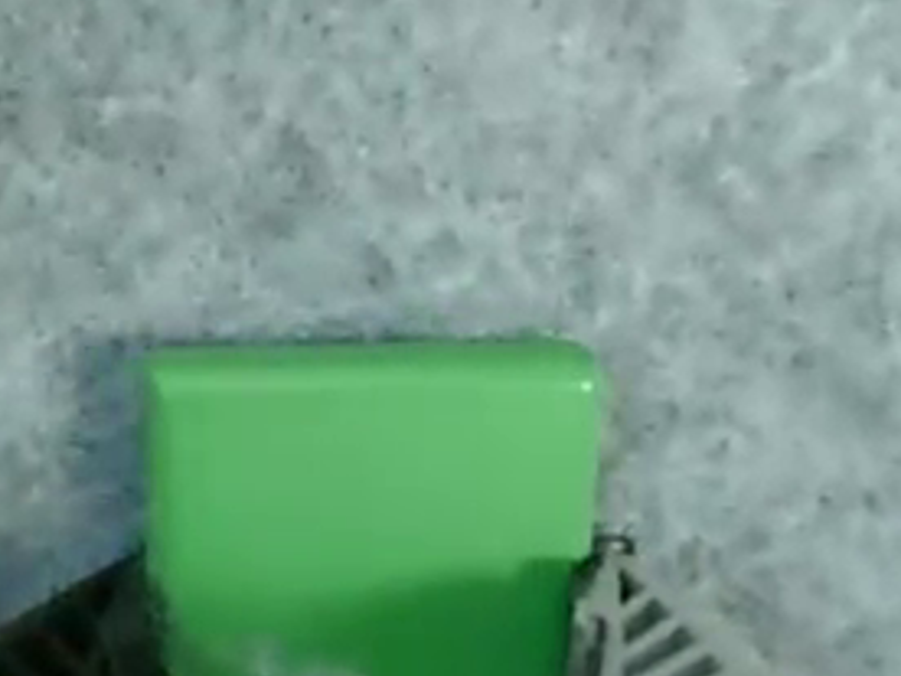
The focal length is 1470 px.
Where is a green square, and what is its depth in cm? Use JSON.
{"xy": [373, 511], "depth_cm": 11.3}
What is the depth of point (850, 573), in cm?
12.4
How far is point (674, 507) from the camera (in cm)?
12.4
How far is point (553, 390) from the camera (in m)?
0.111
